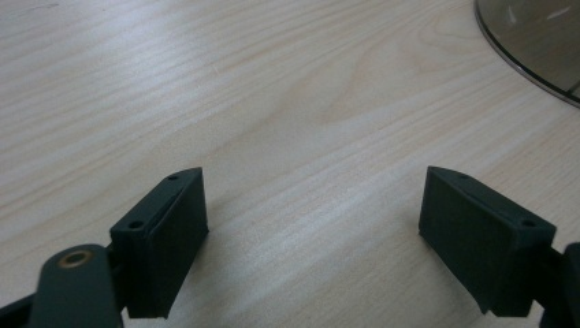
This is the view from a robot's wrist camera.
- Report the depth value at the surface at (185,223). [meters] Tell me briefly.
- 0.078 metres, roughly.
- Which has the lower depth value, the surface at (497,268) or the surface at (115,172)? Answer in a sentence.
- It looks like the surface at (497,268) is nearer.
- How far is the surface at (402,271) from where the picture was taken (meters)? Tell me briefly.
- Maybe 0.097 metres.
